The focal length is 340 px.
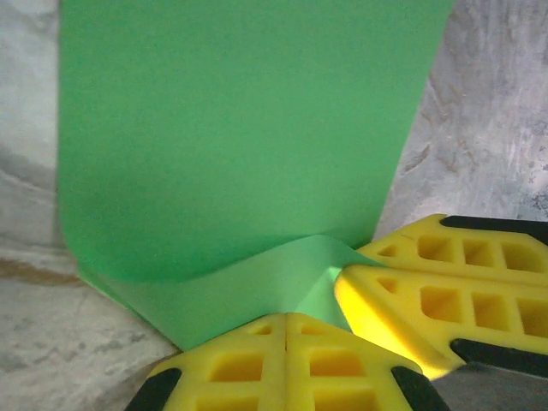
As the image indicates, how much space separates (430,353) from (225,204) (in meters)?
0.061

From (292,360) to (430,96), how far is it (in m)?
0.115

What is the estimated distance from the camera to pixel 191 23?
0.054m

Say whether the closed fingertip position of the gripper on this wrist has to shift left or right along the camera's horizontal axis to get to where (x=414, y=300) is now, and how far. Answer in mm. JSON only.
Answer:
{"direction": "right", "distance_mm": 36}

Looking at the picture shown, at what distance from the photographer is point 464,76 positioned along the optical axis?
0.157 m

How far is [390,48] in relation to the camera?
0.101m

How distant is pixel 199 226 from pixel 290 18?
0.152ft

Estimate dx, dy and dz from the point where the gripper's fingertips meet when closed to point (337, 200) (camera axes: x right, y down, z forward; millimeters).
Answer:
(17, -37, 10)

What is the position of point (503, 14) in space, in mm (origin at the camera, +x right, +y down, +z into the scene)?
(118, -100, 174)

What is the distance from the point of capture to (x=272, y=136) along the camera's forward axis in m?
0.075

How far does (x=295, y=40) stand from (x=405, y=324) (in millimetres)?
74

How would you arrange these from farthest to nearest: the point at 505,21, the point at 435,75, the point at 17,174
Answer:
1. the point at 505,21
2. the point at 435,75
3. the point at 17,174

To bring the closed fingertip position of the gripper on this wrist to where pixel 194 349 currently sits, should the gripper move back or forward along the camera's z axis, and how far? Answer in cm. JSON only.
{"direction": "back", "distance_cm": 2.2}

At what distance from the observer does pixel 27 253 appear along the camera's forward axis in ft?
0.149

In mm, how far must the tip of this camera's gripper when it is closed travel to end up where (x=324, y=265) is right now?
23

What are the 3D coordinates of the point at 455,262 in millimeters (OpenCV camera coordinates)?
(53, 17, 100)

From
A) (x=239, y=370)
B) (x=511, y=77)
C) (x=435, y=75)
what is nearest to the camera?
(x=239, y=370)

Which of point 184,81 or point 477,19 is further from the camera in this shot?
point 477,19

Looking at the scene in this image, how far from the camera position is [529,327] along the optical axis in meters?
0.089

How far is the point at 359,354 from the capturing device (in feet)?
0.224

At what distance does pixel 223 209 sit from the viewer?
7.1cm

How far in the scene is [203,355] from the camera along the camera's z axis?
0.069m

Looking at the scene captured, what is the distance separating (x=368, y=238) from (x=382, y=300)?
37 millimetres

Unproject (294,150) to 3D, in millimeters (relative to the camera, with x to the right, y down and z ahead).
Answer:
(4, -13, 82)

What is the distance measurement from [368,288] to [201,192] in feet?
0.189

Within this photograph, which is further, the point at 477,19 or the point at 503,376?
the point at 477,19
